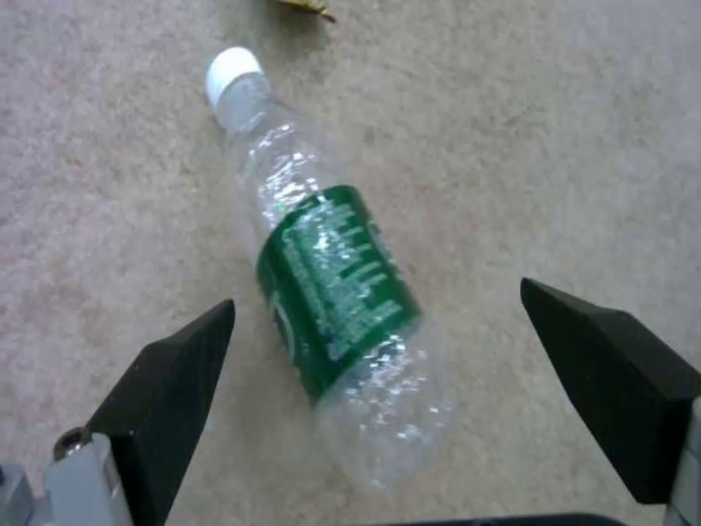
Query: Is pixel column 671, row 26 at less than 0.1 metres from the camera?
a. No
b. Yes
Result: a.
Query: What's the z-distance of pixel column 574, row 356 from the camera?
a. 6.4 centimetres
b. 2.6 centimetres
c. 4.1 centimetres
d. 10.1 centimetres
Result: d.
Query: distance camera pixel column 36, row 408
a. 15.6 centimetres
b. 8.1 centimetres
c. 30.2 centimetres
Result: a.
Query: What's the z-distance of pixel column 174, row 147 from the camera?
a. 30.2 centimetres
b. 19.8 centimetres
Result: b.
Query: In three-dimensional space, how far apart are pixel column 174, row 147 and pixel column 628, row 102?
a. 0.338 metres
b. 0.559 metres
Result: a.
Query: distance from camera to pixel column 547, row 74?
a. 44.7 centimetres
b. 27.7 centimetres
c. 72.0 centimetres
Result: b.
